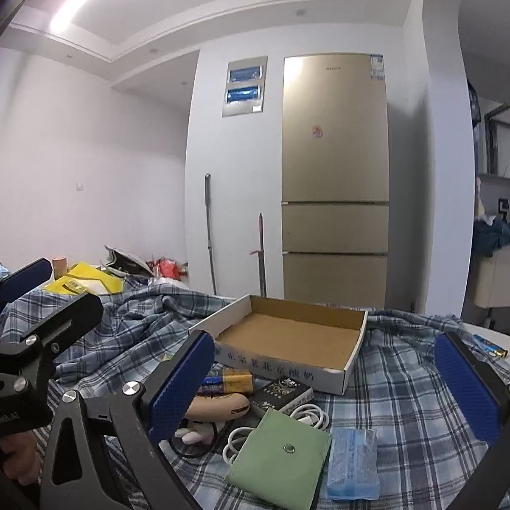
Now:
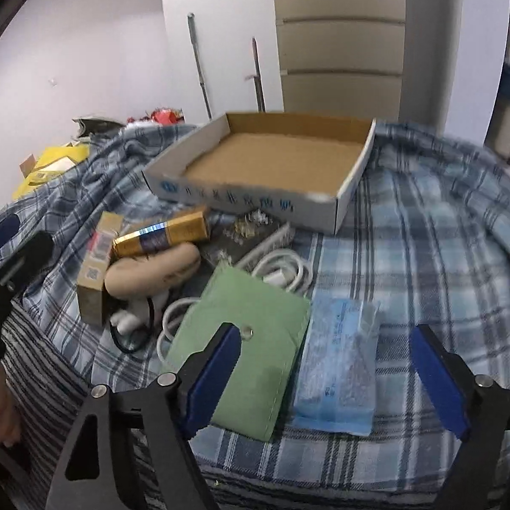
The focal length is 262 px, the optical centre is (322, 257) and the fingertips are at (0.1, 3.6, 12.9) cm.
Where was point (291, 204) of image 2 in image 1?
[312, 375]
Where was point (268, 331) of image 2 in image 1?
[304, 449]
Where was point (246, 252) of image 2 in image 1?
[284, 404]
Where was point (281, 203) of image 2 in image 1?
[305, 374]
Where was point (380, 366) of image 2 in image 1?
[380, 468]
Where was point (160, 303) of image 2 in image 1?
[220, 428]
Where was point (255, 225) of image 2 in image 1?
[288, 386]
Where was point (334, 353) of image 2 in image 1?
[351, 456]
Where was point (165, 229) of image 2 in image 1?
[223, 382]
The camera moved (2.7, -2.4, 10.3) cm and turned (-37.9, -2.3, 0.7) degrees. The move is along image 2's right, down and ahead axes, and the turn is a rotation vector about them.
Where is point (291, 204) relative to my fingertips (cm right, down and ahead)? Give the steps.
Match in image 1: (312, 375)
Lens distortion: small
With the camera's turn undone = (312, 375) rotated by (37.9, 2.3, -0.7) degrees = (324, 193)
Disparity in x = 324 − 291 = 33 px
Pixels from centre = 324 − 322 = 2 px
Depth = (focal length × move right − pixels from centre × move ahead) ÷ disparity = (262 × 2.7 − 2 × 10.3) ÷ 33 = (707.4 − 20.6) ÷ 33 = 686.8 ÷ 33 = 20.8 cm
Right of the camera = (x − centre x) × depth ÷ focal length = (291 − 322) × 20.8 ÷ 262 = -2.5 cm
Down from the camera = (y − centre y) × depth ÷ focal length = (204 − 257) × 20.8 ÷ 262 = -4.2 cm
From the fingertips = (right, down, depth) − fingertips = (-2.5, -4.2, 20.8) − (0.1, 3.6, 12.9) = (-2.6, -7.8, 7.9) cm
Would the fingertips close on that exact spot? no
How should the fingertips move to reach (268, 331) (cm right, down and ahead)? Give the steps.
Match in image 1: (304, 449)
Lens distortion: too large to triangulate
Estimated depth ≈ 14.7 cm
Right of the camera ≈ -3.2 cm
Down from the camera ≈ 4.4 cm
From the fingertips = (right, down, depth) − fingertips = (-3.2, 4.4, 14.7) − (0.1, 3.6, 12.9) = (-3.3, 0.8, 1.8) cm
Would the fingertips close on that exact spot? no
